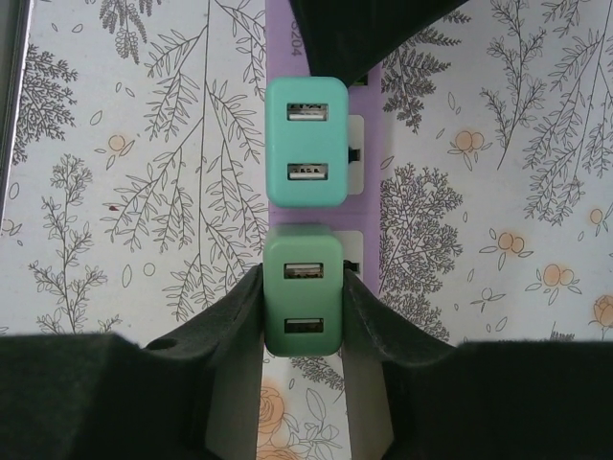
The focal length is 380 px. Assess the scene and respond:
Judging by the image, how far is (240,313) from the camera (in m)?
0.098

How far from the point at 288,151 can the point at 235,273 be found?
9.5 cm

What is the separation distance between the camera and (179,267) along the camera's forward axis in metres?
0.188

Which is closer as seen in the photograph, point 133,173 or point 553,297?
point 133,173

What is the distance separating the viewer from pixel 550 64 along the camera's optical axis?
8.05 inches

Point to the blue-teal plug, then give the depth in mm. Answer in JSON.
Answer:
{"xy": [306, 142], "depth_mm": 117}

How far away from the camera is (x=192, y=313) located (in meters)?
0.192

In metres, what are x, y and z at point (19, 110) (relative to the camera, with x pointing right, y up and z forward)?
(-0.133, 0.054, 0.172)

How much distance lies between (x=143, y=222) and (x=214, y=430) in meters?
0.136

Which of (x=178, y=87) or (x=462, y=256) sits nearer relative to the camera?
(x=178, y=87)

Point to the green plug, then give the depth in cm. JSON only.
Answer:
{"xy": [303, 302], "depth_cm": 12.3}

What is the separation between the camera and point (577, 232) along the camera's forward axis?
0.712ft

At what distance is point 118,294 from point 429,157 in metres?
0.174

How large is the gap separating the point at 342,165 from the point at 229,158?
0.086m

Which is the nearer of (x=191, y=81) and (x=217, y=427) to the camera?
(x=217, y=427)

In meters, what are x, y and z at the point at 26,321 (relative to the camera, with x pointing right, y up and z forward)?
(-0.137, -0.045, 0.181)

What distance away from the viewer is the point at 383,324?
0.090 metres

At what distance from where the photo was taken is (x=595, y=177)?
215 mm

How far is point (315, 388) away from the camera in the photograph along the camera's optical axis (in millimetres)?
205
